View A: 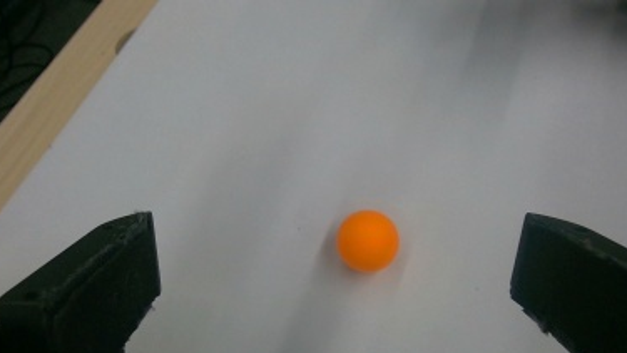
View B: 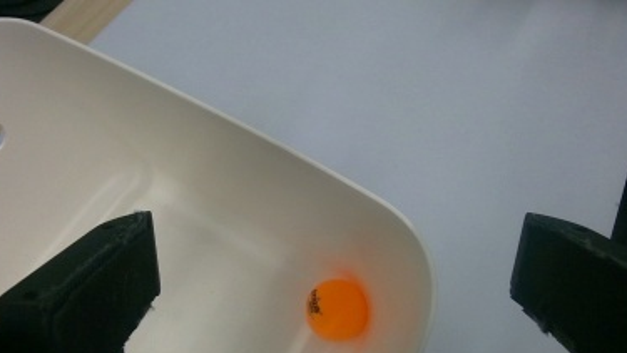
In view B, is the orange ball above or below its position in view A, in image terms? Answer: below
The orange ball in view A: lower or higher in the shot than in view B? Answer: higher
